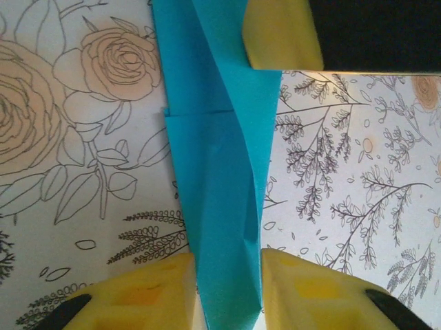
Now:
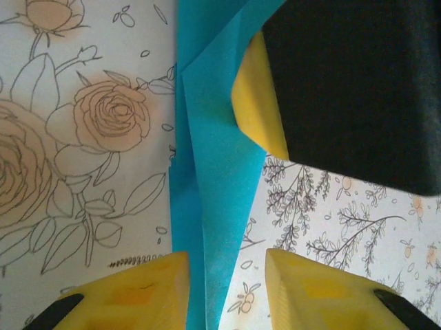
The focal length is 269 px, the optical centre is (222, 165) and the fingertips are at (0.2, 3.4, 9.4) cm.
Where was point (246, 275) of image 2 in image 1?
[270, 236]
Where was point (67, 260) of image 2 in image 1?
[81, 211]
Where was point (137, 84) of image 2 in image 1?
[145, 33]
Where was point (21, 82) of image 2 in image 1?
[25, 24]
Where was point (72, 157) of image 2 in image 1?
[81, 103]
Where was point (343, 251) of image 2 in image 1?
[369, 217]
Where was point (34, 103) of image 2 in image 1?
[39, 46]
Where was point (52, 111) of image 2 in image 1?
[59, 55]
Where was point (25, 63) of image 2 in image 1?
[28, 4]
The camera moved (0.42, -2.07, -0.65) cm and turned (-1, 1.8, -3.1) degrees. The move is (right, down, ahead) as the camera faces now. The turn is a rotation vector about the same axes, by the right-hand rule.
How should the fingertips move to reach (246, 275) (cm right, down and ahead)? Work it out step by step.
In image 1: (270, 236)
Lens distortion: small
With the camera's turn undone = (270, 236) rotated by (1, -1.8, 3.1) degrees = (257, 233)
Parallax in y = 233 − 275 = -42 px
Pixels from centre = 233 − 165 = 68 px
Depth = (focal length × move down − pixels from centre × move ahead) / parallax = (269 × (-2.07) − 68 × (-0.65)) / (-42) = (-556.83 − (-44.2)) / (-42) = -512.63 / (-42) = 12.2 cm
Right of the camera = (x − centre x) × depth / focal length = (246 − 222) × 12.2 / 269 = 1.1 cm
Down from the camera = (y − centre y) × depth / focal length = (275 − 165) × 12.2 / 269 = 5.0 cm
From the fingertips = (right, down, depth) − fingertips = (1.1, 5.0, 12.2) − (0.2, 3.4, 9.4) = (0.9, 1.6, 2.8) cm
Would the fingertips close on that exact spot? no
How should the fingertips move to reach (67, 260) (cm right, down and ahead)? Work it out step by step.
In image 1: (81, 211)
Lens distortion: small
With the camera's turn undone = (81, 211) rotated by (1, -1.8, 3.1) degrees = (68, 199)
Parallax in y = 199 − 260 = -61 px
Pixels from centre = 199 − 165 = 34 px
Depth = (focal length × move down − pixels from centre × move ahead) / parallax = (269 × (-2.07) − 34 × (-0.65)) / (-61) = (-556.83 − (-22.1)) / (-61) = -534.73 / (-61) = 8.8 cm
Right of the camera = (x − centre x) × depth / focal length = (67 − 222) × 8.8 / 269 = -5.1 cm
Down from the camera = (y − centre y) × depth / focal length = (260 − 165) × 8.8 / 269 = 3.1 cm
From the fingertips = (right, down, depth) − fingertips = (-5.1, 3.1, 8.8) − (0.2, 3.4, 9.4) = (-5.3, -0.3, -0.6) cm
Would the fingertips close on that exact spot? no
